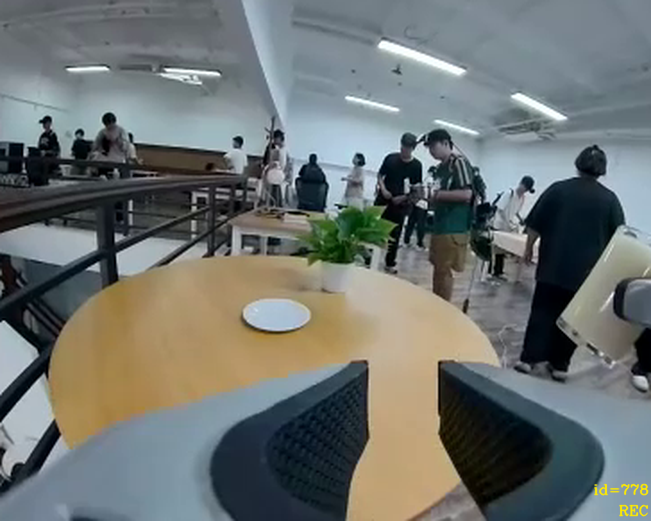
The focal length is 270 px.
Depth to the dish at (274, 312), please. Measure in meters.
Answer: Around 0.68 m
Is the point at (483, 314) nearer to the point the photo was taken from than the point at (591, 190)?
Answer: No
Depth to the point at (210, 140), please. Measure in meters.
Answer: Around 5.79 m
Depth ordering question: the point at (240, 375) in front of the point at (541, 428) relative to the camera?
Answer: No
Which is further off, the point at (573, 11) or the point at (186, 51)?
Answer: The point at (186, 51)
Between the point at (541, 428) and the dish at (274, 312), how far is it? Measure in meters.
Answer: Around 0.66 m
